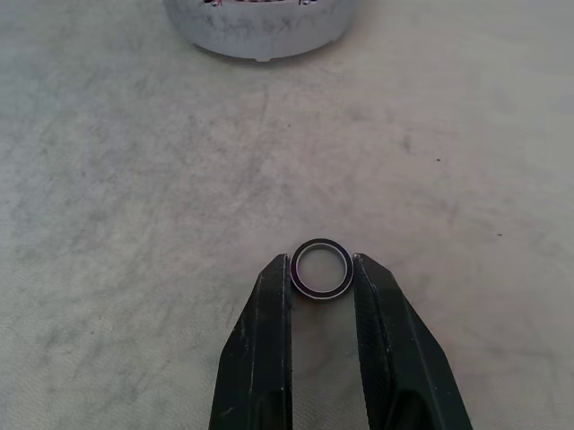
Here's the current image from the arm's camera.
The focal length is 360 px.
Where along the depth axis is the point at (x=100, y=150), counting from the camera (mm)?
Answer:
144 millimetres
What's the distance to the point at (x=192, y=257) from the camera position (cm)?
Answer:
12.0 centimetres
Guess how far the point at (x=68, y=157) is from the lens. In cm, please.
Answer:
14.2 centimetres
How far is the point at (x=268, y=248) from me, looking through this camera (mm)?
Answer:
122 millimetres
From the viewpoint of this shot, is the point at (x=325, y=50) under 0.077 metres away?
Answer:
no
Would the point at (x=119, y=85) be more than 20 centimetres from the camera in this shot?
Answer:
no
